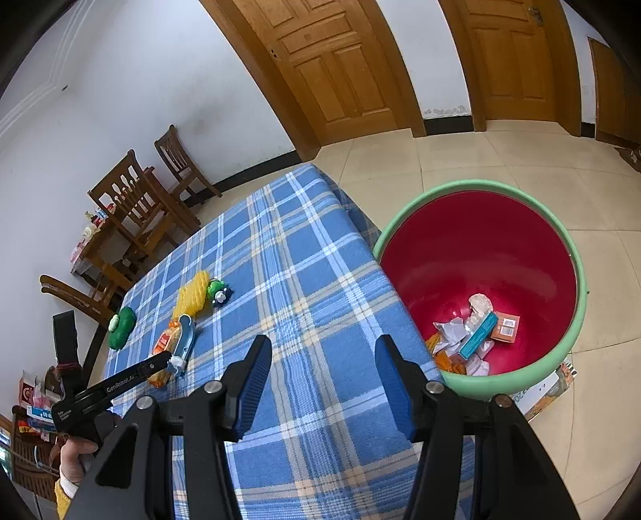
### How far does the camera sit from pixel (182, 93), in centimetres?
135.7

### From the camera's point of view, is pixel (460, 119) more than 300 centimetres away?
No.

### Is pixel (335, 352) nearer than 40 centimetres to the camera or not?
Yes.

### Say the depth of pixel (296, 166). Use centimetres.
183.3

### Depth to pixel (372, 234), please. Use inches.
22.2

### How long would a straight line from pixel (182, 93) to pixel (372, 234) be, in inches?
81.0

